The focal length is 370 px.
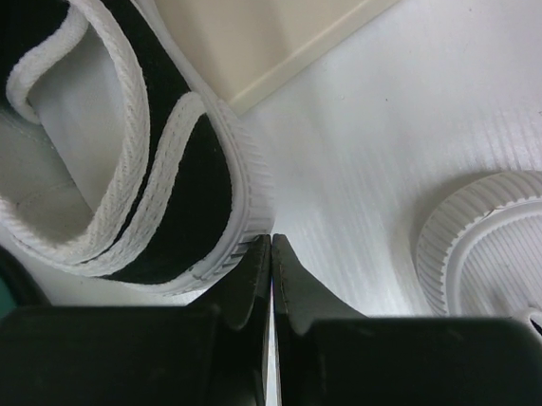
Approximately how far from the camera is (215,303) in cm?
8.2

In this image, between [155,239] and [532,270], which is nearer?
[155,239]

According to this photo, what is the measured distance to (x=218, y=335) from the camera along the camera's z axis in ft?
0.12

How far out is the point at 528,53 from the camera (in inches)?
6.65

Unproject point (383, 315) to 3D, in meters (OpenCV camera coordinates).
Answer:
(0.058, 0.058, 0.192)

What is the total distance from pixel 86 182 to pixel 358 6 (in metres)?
0.15

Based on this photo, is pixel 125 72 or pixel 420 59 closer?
pixel 125 72

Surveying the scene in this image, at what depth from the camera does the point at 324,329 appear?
33 mm

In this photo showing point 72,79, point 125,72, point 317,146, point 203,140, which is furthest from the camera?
point 317,146

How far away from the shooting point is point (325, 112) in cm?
18.9

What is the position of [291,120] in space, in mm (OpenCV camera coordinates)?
(11, -43, 193)

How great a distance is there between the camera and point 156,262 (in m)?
0.13

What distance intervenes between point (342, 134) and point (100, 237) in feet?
0.41

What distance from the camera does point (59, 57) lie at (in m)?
0.14

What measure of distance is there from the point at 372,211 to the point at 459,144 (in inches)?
2.06

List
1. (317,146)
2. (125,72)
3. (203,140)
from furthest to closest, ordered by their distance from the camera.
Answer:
1. (317,146)
2. (203,140)
3. (125,72)

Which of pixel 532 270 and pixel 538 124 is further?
pixel 538 124

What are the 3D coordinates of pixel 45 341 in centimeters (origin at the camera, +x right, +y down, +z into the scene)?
(-2.0, 1.2, 3.2)

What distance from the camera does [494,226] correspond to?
146 mm

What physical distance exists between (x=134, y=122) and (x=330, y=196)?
10.9cm

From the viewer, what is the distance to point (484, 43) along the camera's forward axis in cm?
17.2

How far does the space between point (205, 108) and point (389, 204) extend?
4.08 inches

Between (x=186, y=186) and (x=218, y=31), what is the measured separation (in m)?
0.08
